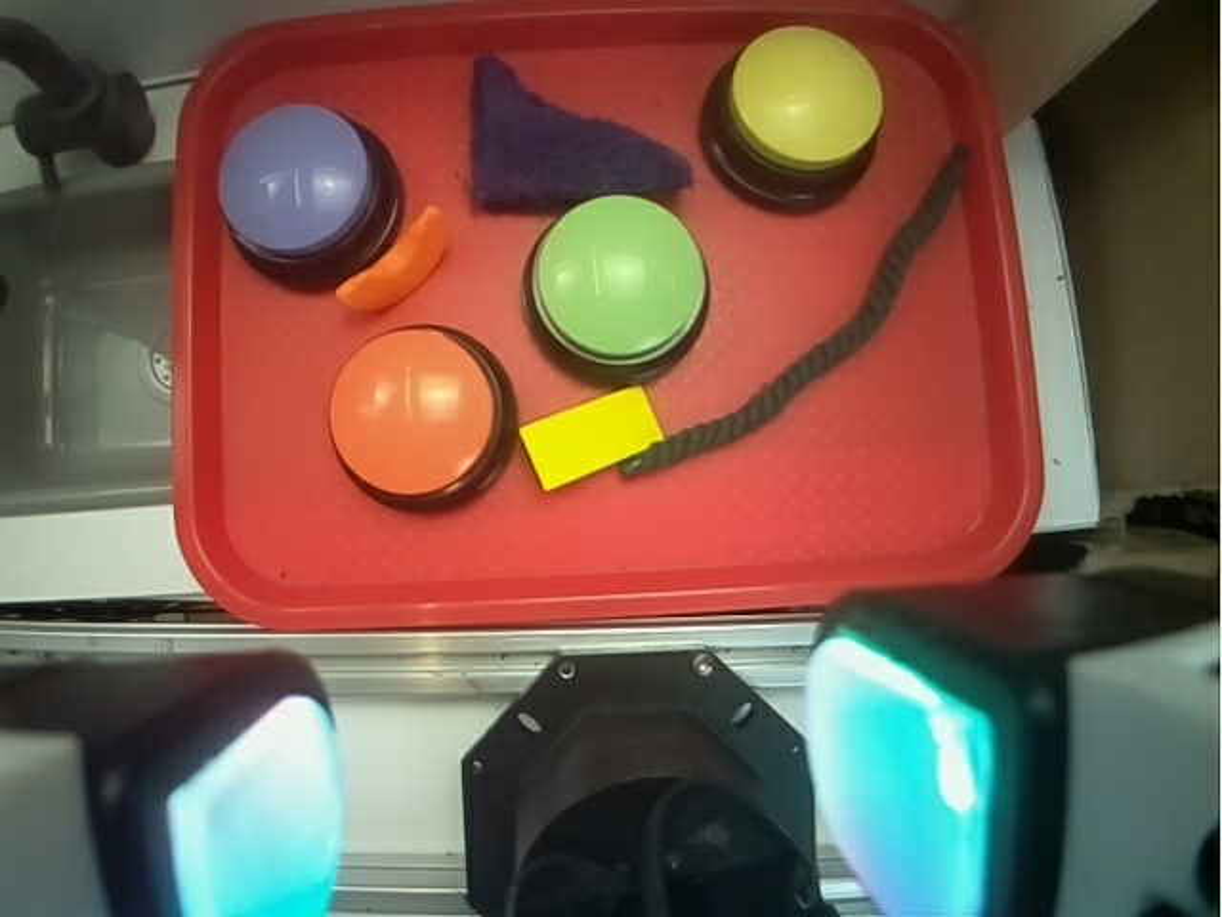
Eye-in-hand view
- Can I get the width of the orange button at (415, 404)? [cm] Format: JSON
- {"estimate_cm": 7.8}
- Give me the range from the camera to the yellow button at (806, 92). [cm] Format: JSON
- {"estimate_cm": 27.9}
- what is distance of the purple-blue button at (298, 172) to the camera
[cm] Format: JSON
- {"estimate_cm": 27.7}
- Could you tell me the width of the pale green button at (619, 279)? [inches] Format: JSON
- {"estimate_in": 3.2}
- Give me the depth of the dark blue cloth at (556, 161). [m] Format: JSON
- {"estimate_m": 0.305}
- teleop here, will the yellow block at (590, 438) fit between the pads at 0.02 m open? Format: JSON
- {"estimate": false}
